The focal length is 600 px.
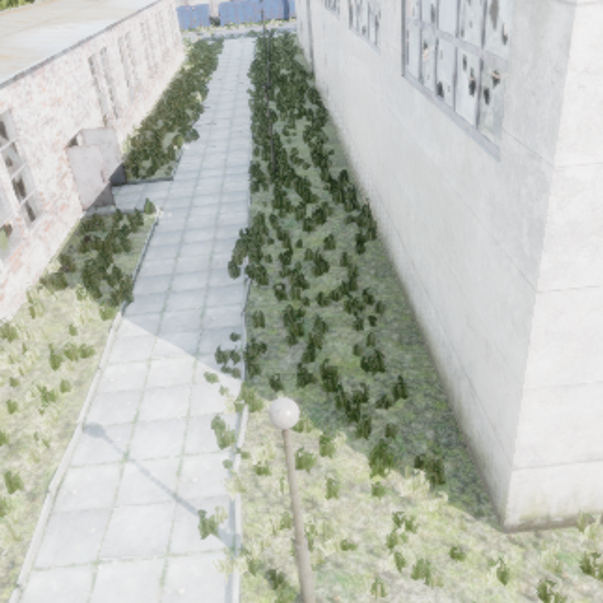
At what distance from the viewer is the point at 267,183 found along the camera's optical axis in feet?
69.3

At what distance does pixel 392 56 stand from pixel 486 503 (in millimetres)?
8979

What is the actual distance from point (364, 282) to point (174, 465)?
6.95 meters

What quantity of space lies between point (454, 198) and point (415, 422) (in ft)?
12.9

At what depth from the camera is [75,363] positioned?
1298 cm

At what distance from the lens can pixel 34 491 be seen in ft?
32.2

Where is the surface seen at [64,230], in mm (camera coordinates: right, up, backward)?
(-7633, 2257, -19115)

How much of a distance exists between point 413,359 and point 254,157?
15082mm

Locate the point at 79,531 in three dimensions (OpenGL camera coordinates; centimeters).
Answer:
(-342, -354, -906)

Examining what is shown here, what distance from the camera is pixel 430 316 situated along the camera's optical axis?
1162 centimetres

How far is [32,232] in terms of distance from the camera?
16796mm

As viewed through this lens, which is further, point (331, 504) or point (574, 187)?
point (331, 504)

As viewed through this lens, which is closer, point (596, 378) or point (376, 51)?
point (596, 378)

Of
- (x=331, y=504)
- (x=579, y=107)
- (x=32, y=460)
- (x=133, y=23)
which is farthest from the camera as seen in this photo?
(x=133, y=23)

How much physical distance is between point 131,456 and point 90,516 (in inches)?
51.4

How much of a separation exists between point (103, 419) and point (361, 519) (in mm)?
5364

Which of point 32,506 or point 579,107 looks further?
point 32,506

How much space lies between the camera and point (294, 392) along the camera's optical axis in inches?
452

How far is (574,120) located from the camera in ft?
18.1

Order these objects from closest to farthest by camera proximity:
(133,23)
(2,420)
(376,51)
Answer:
1. (2,420)
2. (376,51)
3. (133,23)

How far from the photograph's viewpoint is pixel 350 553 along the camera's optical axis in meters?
8.22

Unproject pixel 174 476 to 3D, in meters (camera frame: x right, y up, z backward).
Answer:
(-2.12, -2.94, -9.86)

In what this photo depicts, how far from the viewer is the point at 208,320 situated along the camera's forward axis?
46.1 ft
